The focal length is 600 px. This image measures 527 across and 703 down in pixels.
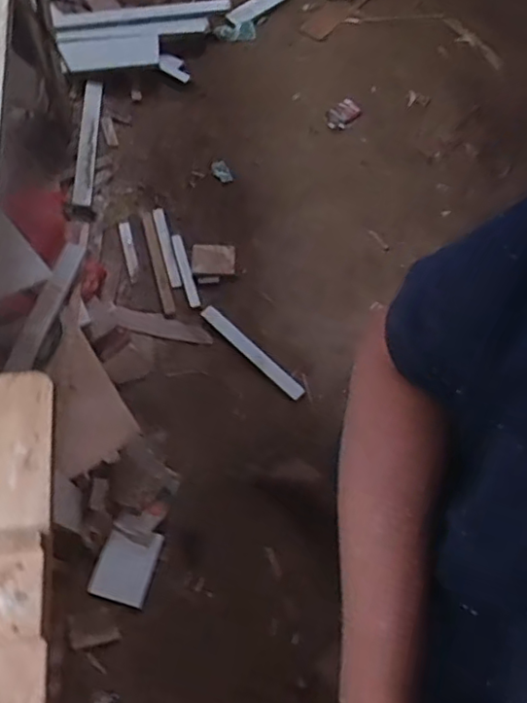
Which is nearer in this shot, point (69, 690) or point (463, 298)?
point (463, 298)

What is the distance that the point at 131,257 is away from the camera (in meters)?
1.79

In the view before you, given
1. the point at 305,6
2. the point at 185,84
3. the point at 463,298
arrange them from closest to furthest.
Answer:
1. the point at 463,298
2. the point at 185,84
3. the point at 305,6

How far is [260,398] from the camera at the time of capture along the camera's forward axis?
62.88 inches

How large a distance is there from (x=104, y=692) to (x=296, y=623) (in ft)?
1.49

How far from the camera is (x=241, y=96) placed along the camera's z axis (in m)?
2.14

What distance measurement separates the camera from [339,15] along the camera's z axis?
2304 millimetres

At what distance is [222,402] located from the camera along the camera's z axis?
1.58m

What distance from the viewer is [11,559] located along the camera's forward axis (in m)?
0.63

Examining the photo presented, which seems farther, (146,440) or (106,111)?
(106,111)

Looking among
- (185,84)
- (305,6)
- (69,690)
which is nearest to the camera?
(69,690)

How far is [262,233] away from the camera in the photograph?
190.5 cm

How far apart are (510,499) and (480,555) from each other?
5.7 cm

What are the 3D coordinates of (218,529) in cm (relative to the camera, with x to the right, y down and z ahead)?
(-11.2, 43.9, 148.6)

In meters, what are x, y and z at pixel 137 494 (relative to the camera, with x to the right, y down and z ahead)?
(-0.310, 0.352, 1.479)

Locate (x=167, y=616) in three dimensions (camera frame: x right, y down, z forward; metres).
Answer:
(-0.225, 0.622, 1.408)

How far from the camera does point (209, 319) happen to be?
170.0 cm

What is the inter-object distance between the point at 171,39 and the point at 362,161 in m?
0.82

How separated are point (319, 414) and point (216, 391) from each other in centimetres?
27.8

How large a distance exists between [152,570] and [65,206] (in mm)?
1023

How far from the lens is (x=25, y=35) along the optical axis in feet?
5.28

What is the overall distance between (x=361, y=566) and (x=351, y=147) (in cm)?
175.3
